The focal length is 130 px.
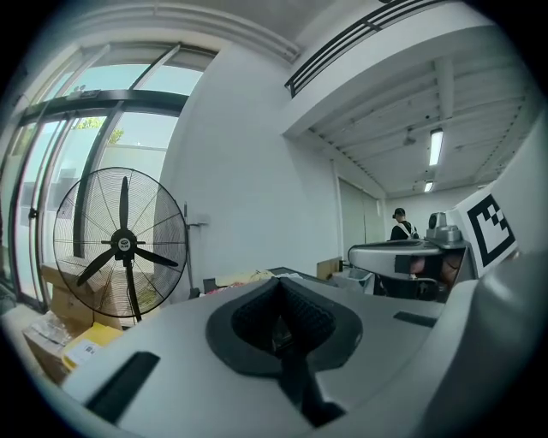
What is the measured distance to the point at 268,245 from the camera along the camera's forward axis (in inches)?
47.33

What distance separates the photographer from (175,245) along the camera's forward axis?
2.213ft

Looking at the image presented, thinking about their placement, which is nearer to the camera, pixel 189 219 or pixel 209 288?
pixel 209 288

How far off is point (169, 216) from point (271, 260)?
920 millimetres

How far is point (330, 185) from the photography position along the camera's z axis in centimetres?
194.0

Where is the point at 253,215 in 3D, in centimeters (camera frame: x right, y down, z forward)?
(-19.0, -2.1, 115.1)

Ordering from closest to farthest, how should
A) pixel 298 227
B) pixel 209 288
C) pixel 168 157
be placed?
pixel 209 288 < pixel 168 157 < pixel 298 227

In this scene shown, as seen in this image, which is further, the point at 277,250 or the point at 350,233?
the point at 350,233

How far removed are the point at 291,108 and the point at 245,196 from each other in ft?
4.25

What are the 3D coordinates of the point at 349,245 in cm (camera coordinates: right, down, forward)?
(152.8, 56.8, 239.8)

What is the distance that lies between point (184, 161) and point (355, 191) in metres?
3.41

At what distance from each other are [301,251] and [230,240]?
816mm

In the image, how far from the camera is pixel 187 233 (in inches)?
28.76

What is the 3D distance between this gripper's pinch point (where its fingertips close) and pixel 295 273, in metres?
0.73

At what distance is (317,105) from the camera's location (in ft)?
3.40

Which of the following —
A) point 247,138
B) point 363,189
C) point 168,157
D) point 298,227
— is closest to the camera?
point 168,157

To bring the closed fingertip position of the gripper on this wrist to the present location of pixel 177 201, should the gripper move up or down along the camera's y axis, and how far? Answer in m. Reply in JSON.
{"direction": "up", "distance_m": 0.170}

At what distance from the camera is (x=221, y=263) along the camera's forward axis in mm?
948

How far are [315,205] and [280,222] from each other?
630mm

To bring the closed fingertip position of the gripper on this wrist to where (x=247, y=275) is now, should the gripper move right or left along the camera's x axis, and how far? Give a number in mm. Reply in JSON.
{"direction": "left", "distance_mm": 155}

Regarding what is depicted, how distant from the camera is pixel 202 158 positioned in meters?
0.93

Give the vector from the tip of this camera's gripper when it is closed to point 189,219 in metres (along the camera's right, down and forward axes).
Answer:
(-0.634, -0.039, 0.739)

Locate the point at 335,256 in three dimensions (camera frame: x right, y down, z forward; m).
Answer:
(0.924, 0.597, 1.834)

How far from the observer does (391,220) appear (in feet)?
12.89

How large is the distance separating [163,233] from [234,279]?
519mm

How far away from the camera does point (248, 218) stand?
3.671ft

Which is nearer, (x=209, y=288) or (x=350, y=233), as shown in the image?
(x=209, y=288)
